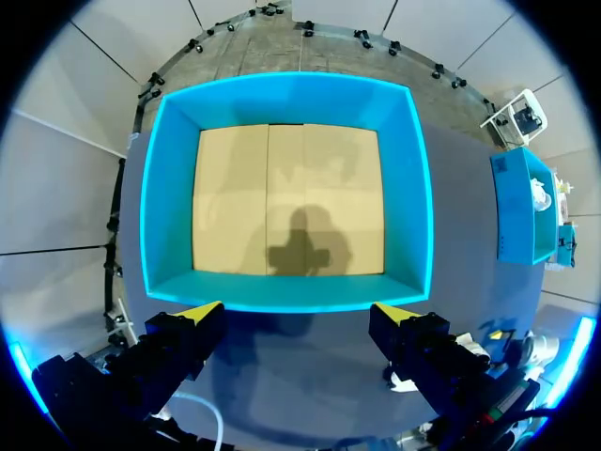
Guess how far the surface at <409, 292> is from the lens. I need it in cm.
22.0cm
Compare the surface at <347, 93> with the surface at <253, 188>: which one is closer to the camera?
the surface at <347, 93>
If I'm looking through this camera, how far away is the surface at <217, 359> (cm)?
34.1cm
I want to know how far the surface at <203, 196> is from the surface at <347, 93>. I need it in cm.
30.4cm
